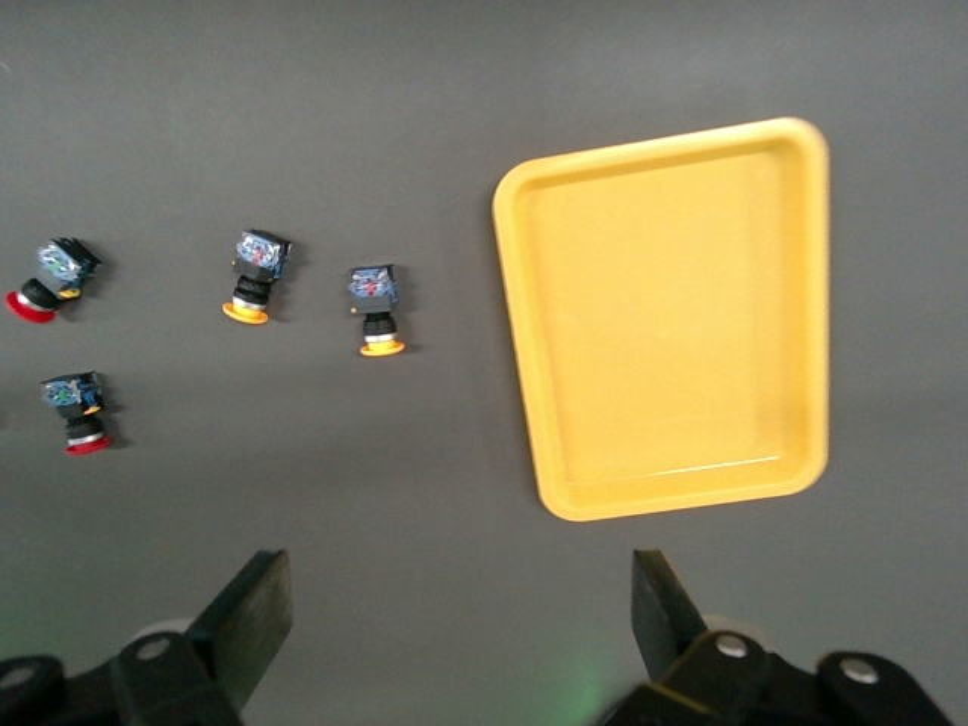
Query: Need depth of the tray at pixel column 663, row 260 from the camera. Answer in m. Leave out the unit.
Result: 0.512
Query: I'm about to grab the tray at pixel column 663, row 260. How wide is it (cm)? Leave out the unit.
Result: 26.8
